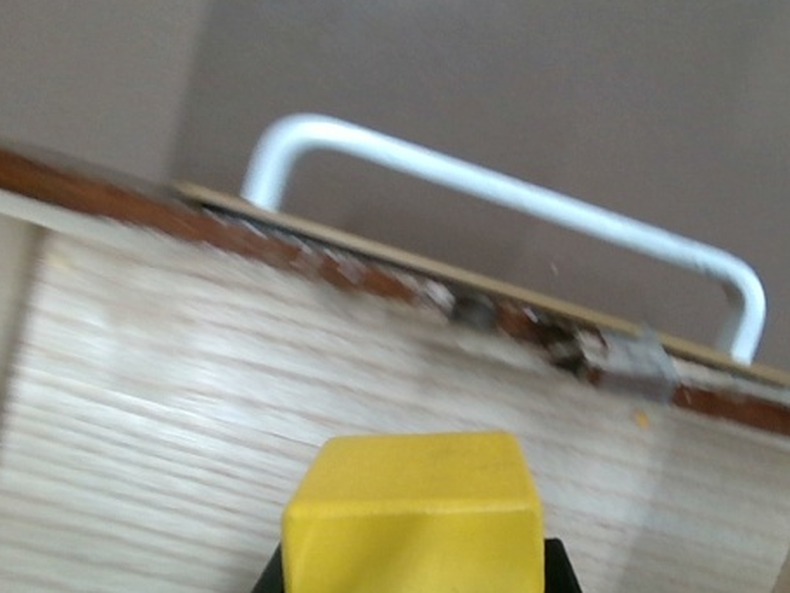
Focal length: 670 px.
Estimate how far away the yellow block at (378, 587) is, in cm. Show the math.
Real size ≈ 4.9 cm
Edge pixels: (287, 590), (542, 583)
Apparent size = √((542 - 287)² + (590 - 583)²) = 255 px
Distance from the camera = focal length · real size / apparent size = 670 · 4.9 / 255 = 12.9 cm
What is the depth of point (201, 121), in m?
0.313
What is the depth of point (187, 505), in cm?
23.5
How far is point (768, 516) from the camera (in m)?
0.263
